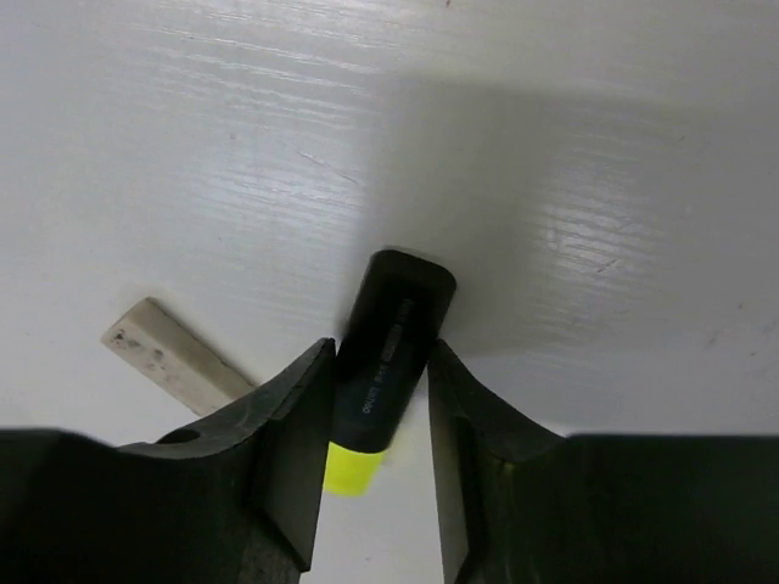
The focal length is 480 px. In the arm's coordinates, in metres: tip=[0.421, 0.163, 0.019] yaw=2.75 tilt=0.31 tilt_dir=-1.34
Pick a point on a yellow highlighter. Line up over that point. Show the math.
Yellow highlighter: at (407, 291)
Where the gripper would land: (381, 349)
Offset right in the picture ~ 0.009 m
Offset up in the picture ~ 0.026 m
Picture right, in the arm's axes = (cos(yaw), sin(yaw)) = (cos(2.75), sin(2.75)) = (-0.924, 0.382)
Picture up, in the arm's axes = (-sin(yaw), cos(yaw)) = (-0.382, -0.924)
Move = offset right * picture right + offset up * picture up = 0.009 * (-0.924, 0.382) + 0.026 * (-0.382, -0.924) = (-0.018, -0.021) m
New position = tip + move = (0.421, 0.163) + (-0.018, -0.021) = (0.403, 0.142) m
Length of the move = sqrt((-0.018)**2 + (-0.021)**2) = 0.028 m
Lined up before the move (within 0.02 m)? 0.028 >= 0.02, so no
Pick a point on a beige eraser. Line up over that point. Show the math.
Beige eraser: at (147, 337)
Where the gripper would land: (381, 349)
Offset right in the picture ~ -0.076 m
Offset up in the picture ~ -0.001 m
Picture right, in the arm's axes = (cos(yaw), sin(yaw)) = (cos(2.75), sin(2.75)) = (-0.924, 0.382)
Picture up, in the arm's axes = (-sin(yaw), cos(yaw)) = (-0.382, -0.924)
Move = offset right * picture right + offset up * picture up = -0.076 * (-0.924, 0.382) + (-0.001) * (-0.382, -0.924) = (0.071, -0.028) m
New position = tip + move = (0.421, 0.163) + (0.071, -0.028) = (0.492, 0.135) m
Length of the move = sqrt(0.071**2 + (-0.028)**2) = 0.076 m
Lined up before the move (within 0.02 m)? 0.076 >= 0.02, so no
